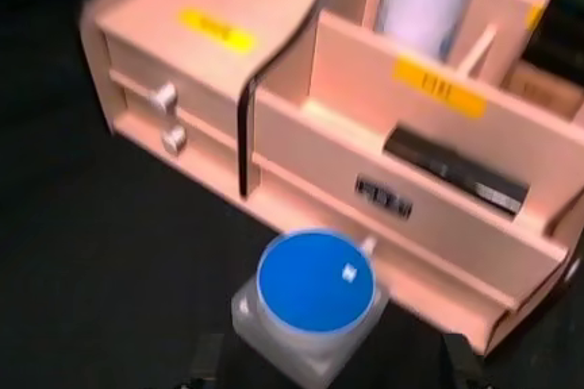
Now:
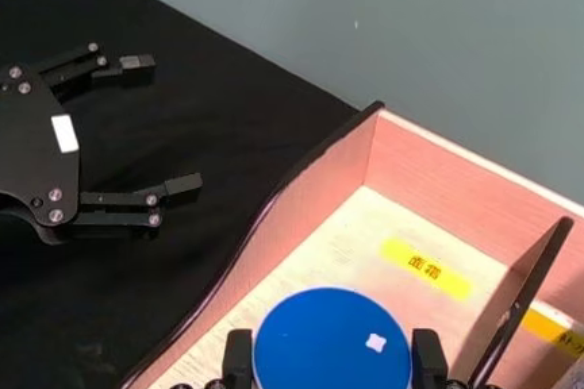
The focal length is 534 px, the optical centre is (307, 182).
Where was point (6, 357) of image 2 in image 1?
out of view
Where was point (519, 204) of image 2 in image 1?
out of view
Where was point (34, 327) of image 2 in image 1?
[12, 46]
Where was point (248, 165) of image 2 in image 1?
out of view
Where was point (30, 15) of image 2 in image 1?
out of view
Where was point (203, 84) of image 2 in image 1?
out of view
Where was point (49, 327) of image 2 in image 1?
[25, 46]
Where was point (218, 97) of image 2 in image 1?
out of view
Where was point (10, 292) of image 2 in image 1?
out of view
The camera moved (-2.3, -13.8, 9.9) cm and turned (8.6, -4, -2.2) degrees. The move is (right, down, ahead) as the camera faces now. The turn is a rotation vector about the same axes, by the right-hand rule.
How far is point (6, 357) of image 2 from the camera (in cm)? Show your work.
Match in image 1: out of view, so can't triangulate
Depth ≈ 31.0 cm
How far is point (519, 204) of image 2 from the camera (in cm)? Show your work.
Match in image 1: out of view, so can't triangulate
Depth ≈ 25.5 cm
